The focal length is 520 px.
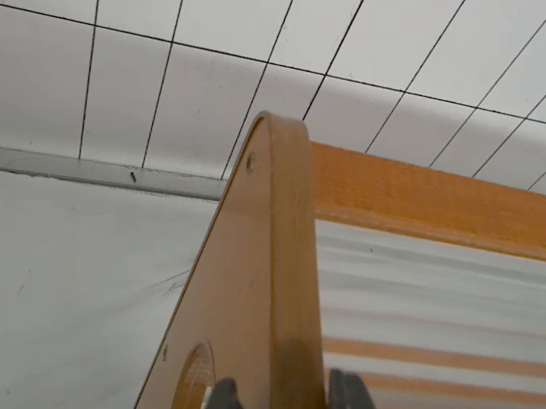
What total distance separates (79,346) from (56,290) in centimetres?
4.3

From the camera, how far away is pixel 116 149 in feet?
1.57

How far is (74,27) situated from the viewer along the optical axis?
1.228ft

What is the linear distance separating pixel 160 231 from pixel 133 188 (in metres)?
0.05

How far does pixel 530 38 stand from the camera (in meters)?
0.41

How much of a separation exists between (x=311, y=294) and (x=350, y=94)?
373mm

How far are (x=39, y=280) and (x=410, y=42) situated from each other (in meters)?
0.33

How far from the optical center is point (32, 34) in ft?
1.23

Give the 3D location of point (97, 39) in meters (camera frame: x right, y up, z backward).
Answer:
(-0.133, 0.119, -0.383)

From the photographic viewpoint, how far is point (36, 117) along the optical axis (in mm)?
442

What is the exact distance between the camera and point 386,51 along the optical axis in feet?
1.36

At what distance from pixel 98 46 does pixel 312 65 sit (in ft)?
0.56

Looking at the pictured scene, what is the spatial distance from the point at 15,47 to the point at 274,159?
0.34 m

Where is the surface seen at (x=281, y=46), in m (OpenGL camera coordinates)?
(0.007, 0.119, -0.402)

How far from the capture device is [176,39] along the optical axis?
1.274ft

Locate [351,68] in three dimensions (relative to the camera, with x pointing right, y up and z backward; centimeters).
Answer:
(6.7, 10.8, -42.8)

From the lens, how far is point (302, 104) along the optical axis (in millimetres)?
457

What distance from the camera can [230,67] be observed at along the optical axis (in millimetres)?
415
